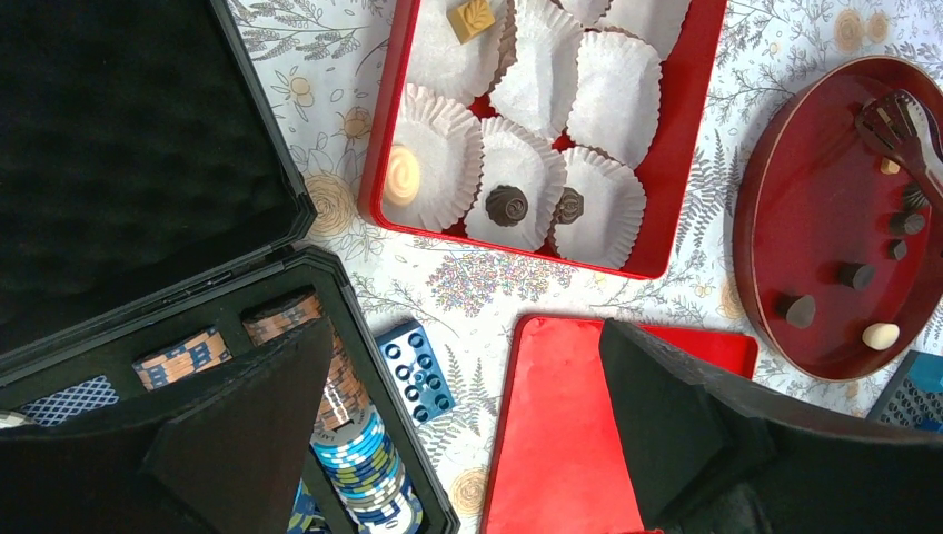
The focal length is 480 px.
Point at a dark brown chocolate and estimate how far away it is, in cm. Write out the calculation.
Location: (505, 205)
Edge pixels: (492, 220), (520, 191)
Size in the image = √((520 − 492)² + (220 − 191)²) = 40 px
Physical size ≈ 2.7 cm
Depth = focal length × physical size / size in the image = 480 × 2.7 / 40 = 32.4 cm
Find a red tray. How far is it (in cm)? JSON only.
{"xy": [663, 172], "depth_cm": 33.8}
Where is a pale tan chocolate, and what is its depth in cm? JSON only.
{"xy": [466, 27], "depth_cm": 29.9}
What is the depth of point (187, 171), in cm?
21.1
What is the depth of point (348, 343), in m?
0.265
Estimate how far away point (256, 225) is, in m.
0.241
